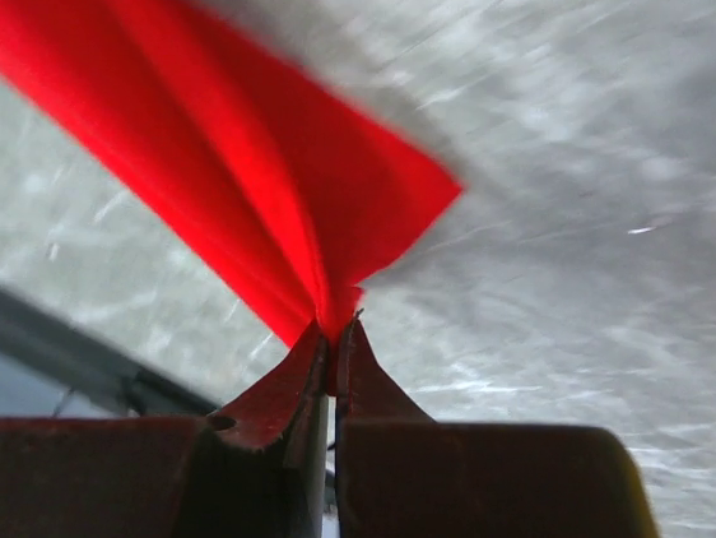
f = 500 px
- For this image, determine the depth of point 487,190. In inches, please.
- 6.0 inches
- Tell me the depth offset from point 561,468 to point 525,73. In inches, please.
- 3.6 inches
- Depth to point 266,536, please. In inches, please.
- 2.2 inches
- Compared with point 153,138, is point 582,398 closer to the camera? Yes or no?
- No
